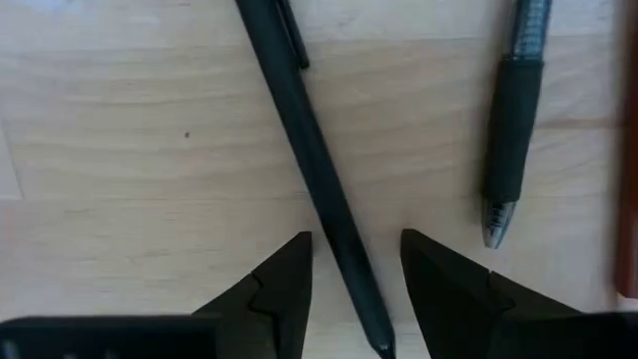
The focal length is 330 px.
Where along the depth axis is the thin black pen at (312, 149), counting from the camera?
0.100 m.
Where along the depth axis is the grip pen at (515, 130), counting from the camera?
0.093 m.
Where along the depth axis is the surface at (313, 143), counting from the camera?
0.099 m.
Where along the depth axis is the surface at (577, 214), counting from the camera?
0.102 m.
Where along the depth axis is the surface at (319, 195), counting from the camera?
0.103 m.
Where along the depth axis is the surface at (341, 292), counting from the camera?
0.117 m.
